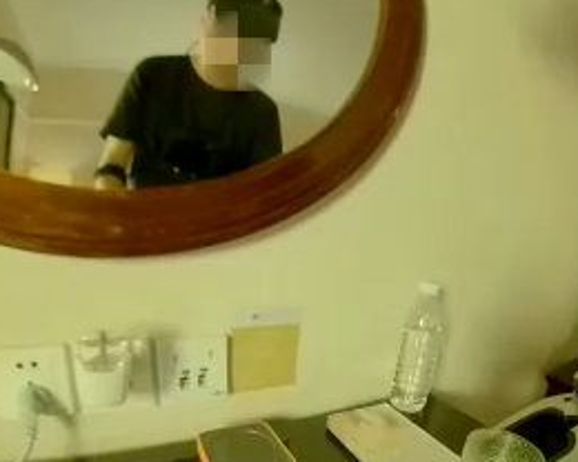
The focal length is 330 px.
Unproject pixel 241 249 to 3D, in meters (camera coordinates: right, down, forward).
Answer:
(-0.059, 0.022, 0.421)

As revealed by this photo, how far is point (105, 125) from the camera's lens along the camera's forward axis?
0.346 metres

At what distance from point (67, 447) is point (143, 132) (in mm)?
376

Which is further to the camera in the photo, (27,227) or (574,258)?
(574,258)

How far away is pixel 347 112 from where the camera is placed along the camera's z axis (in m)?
0.464

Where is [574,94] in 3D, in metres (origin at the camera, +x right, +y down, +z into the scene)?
(0.857, -0.490, 0.872)

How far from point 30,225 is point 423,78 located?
0.590 meters

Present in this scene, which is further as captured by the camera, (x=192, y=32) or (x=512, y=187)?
(x=512, y=187)

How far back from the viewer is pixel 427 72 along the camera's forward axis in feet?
1.837

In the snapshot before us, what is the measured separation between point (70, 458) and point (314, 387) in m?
0.354

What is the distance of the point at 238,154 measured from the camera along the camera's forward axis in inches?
15.91

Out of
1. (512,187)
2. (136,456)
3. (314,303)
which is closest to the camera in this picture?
(136,456)

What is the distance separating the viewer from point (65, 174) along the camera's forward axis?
325 millimetres

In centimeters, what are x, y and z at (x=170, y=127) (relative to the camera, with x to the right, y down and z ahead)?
(-12.8, -11.6, 37.3)

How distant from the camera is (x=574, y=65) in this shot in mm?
876

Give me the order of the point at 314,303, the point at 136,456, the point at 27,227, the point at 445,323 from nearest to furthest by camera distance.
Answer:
1. the point at 27,227
2. the point at 136,456
3. the point at 314,303
4. the point at 445,323

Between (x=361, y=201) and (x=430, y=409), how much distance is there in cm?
36.9

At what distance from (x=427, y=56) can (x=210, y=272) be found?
1.667 ft

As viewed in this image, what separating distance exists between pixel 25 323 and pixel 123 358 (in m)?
0.124

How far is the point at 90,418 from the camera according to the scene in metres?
0.328

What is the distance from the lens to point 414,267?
55.5 centimetres

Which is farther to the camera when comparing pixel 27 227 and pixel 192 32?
pixel 192 32

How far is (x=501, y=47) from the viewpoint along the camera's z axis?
66.7 centimetres
